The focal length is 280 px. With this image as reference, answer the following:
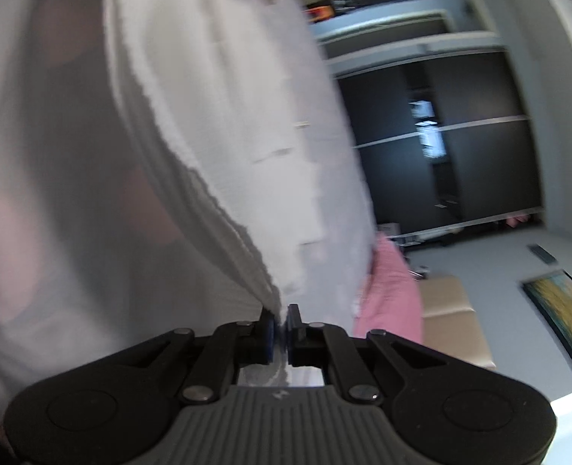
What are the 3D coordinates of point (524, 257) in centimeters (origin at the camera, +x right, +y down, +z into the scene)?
(189.5, 17.4, 165.9)

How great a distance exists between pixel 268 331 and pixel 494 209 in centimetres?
294.4

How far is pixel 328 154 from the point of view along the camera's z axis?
928 millimetres

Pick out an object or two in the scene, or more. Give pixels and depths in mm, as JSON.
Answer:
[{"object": "dark wardrobe", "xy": [456, 139], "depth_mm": 2183}]

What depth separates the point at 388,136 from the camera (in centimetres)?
240.8

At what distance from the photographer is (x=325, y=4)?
10.173 ft

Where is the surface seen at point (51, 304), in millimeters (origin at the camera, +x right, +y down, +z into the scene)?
(-156, 46, 137)

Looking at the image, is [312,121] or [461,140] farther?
[461,140]

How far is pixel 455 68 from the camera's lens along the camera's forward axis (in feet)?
6.536

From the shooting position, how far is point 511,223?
2202mm

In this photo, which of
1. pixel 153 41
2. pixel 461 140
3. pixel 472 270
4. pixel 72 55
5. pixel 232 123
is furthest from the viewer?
pixel 461 140

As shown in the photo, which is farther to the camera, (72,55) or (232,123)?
(232,123)

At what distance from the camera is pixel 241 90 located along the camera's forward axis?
40.6 centimetres

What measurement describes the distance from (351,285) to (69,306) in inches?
33.04

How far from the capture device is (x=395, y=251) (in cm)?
132.0

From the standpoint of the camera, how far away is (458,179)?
2277 millimetres

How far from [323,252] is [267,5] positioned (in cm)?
75.1

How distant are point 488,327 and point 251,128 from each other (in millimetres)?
1534
